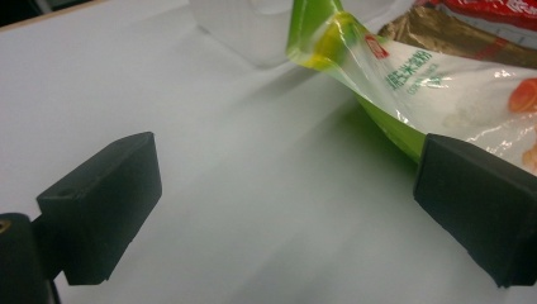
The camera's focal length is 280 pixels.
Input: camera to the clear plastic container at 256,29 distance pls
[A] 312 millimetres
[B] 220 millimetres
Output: [B]
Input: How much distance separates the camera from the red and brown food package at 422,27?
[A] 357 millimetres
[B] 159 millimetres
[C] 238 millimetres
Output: [C]
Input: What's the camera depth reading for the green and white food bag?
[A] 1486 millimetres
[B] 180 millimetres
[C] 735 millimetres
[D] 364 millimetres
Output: [B]
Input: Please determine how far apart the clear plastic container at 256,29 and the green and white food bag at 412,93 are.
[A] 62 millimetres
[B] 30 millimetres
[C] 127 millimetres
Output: [C]
